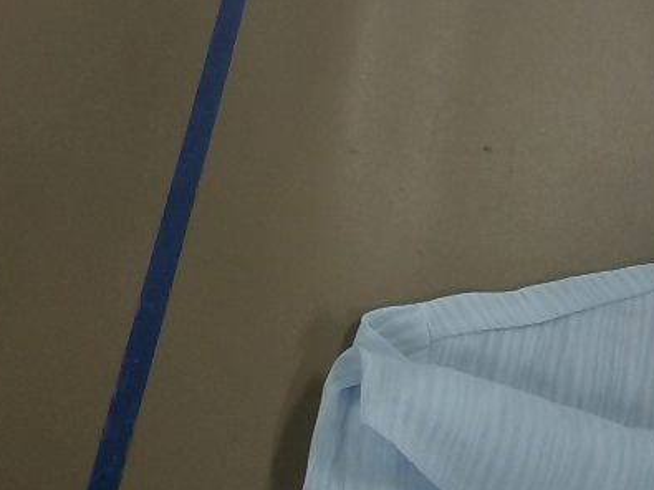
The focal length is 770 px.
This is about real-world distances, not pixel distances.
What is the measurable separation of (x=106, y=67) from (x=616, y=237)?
0.225 m

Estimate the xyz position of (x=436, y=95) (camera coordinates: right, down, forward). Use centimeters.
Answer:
(4.8, -6.6, 33.2)

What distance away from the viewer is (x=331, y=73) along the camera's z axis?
32.6 cm

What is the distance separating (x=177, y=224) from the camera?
0.978 feet

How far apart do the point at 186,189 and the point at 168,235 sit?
0.064ft

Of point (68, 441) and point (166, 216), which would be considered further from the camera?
point (166, 216)

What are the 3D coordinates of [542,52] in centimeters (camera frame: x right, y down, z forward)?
(10.0, -9.0, 34.8)

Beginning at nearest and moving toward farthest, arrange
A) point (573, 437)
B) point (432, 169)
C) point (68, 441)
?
point (68, 441), point (573, 437), point (432, 169)

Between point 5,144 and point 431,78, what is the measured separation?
173 millimetres

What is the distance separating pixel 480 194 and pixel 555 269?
0.146 ft

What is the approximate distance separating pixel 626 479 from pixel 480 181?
13.3 cm

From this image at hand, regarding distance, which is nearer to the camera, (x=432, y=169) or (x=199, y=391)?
(x=199, y=391)

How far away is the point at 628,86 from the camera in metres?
0.351

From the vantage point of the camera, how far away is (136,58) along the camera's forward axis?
0.313 metres

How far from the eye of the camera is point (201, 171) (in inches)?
12.01

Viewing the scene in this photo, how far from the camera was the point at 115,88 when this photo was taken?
0.308 metres

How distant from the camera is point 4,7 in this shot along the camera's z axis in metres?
0.309

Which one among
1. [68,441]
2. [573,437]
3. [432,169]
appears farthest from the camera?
[432,169]

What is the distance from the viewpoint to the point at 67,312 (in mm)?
283

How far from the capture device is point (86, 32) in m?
0.312

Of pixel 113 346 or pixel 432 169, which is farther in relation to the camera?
pixel 432 169

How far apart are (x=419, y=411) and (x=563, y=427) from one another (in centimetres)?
6.2

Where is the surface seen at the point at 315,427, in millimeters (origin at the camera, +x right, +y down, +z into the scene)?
(-4, 66, 283)
